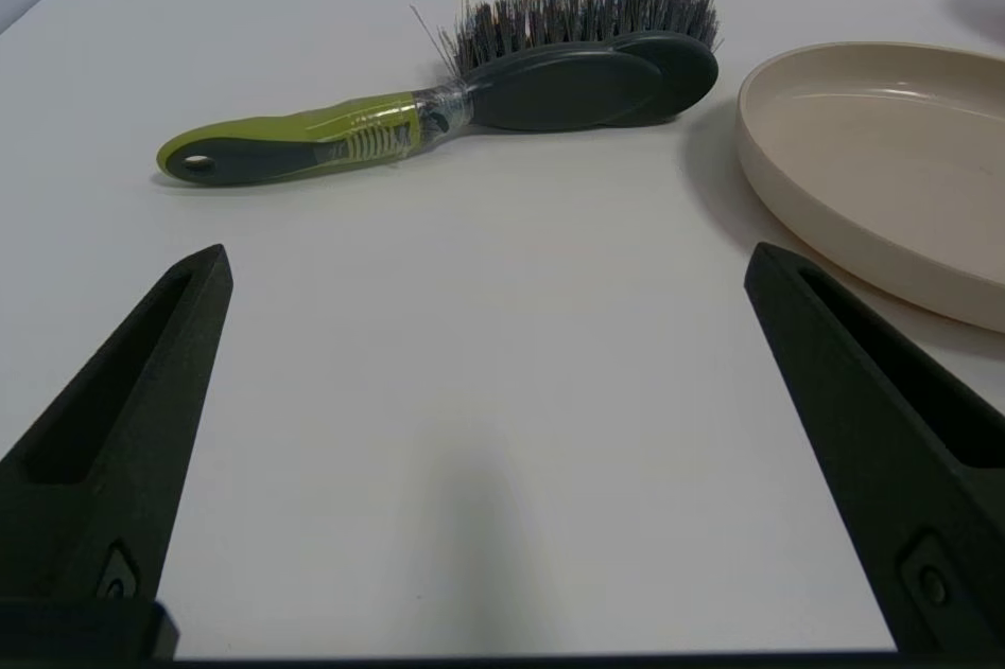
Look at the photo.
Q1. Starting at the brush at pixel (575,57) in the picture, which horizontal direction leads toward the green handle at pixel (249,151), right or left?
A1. Left.

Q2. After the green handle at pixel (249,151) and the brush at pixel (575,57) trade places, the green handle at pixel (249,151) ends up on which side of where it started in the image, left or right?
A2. Right.

